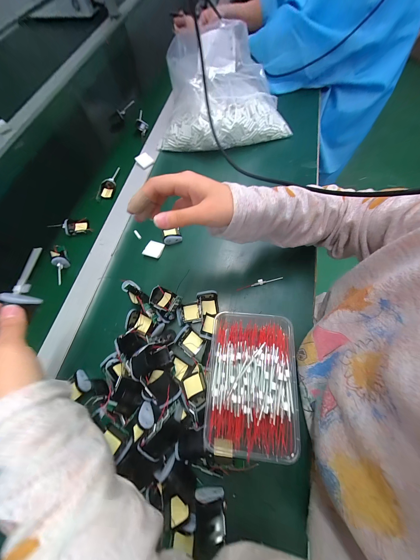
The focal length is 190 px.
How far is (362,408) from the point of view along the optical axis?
18.7cm

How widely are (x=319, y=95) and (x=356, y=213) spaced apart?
669mm

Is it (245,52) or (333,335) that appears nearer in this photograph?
(333,335)

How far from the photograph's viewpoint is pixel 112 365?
0.962 ft

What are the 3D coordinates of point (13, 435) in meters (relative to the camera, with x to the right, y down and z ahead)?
(-0.136, 0.108, 0.132)

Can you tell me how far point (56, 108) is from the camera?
111.6cm

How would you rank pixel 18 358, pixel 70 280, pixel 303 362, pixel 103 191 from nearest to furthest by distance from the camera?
pixel 18 358
pixel 303 362
pixel 70 280
pixel 103 191

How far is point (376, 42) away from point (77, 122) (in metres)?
1.45

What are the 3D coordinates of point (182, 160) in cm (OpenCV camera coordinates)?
(-7.4, -32.0, 51.0)

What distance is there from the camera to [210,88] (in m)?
0.41

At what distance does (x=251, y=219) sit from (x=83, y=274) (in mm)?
352

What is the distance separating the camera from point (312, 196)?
0.25 m

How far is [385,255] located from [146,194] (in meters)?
0.28

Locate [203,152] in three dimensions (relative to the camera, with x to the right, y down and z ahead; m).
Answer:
(-0.015, -0.324, 0.486)

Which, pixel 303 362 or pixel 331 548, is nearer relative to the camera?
pixel 331 548

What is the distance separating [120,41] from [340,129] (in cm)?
102.4

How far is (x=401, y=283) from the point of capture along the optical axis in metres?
0.19

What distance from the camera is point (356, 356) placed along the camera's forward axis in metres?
0.22

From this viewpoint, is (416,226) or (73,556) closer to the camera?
(73,556)

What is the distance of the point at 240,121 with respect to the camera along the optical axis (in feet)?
1.47

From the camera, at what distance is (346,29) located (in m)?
0.50

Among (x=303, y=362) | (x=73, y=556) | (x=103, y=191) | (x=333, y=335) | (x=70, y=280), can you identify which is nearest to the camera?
(x=73, y=556)

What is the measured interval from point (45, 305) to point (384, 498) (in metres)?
0.54
